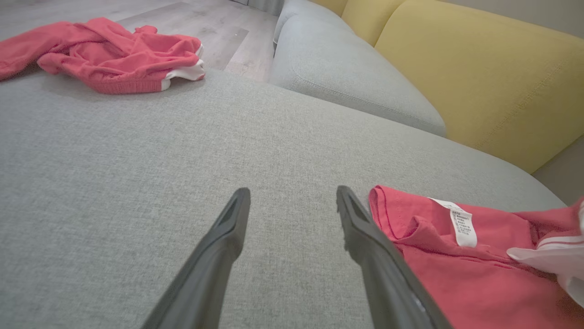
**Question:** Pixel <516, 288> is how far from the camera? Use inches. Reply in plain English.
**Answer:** Measured from the camera, pixel <516, 288> is 7.4in away.

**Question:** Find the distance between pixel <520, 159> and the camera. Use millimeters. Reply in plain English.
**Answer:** Measured from the camera, pixel <520, 159> is 674mm away.

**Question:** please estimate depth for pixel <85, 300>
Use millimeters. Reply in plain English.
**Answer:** The range from the camera to pixel <85, 300> is 118mm.

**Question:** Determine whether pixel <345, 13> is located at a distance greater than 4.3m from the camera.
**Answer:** nope

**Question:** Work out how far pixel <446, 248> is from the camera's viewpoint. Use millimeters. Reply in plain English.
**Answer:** Pixel <446, 248> lies at roughly 188mm from the camera.

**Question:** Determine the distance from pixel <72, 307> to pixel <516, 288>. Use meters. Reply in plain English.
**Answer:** The vector from pixel <72, 307> to pixel <516, 288> has a length of 0.332m.

